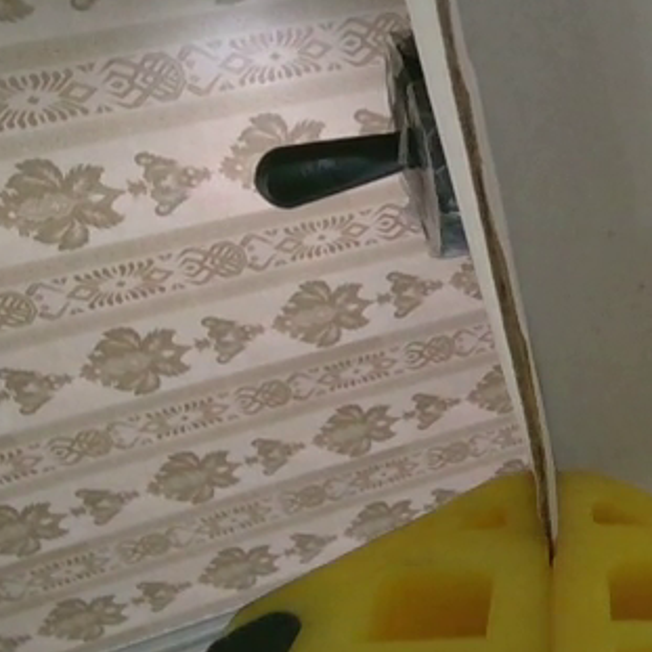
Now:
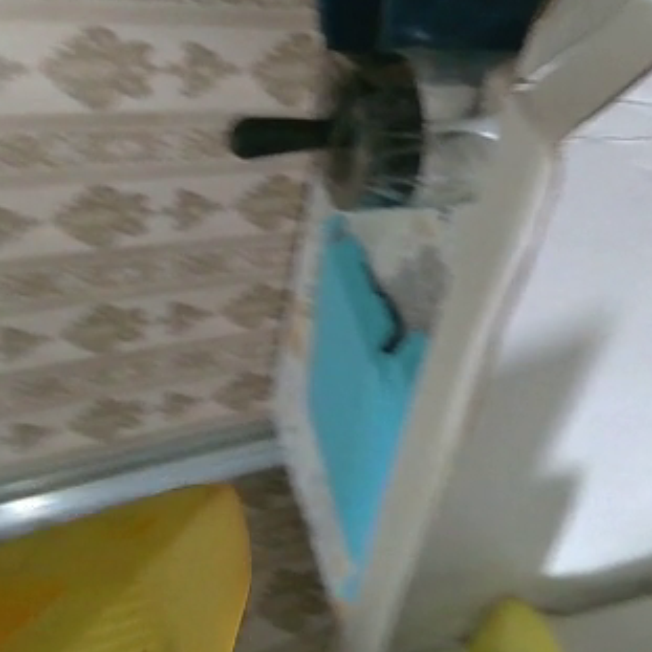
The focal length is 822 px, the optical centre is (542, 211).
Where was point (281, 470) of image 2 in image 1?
hidden
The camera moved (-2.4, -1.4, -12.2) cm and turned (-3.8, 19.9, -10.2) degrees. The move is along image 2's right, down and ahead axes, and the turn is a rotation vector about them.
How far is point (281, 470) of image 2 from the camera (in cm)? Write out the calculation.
Match in image 1: hidden, so can't triangulate
Depth ≈ 93.9 cm
